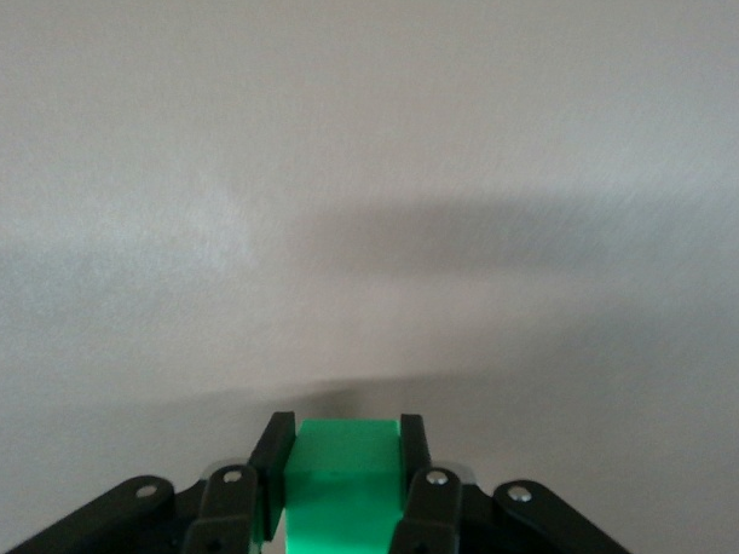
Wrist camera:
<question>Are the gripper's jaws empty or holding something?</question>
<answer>They are closed around a green block.</answer>
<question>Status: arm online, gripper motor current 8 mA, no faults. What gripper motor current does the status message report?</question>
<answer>8 mA</answer>
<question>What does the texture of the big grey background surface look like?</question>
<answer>Fine-grained, with a slight sheen</answer>
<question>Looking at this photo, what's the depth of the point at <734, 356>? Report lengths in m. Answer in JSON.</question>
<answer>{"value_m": 0.190}</answer>
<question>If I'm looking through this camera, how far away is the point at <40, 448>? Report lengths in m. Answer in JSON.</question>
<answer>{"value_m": 0.193}</answer>
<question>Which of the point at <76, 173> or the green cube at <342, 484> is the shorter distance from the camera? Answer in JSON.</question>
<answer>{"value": "green cube at <342, 484>"}</answer>
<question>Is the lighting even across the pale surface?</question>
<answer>No, it has soft bright patches and darker shadowy areas.</answer>
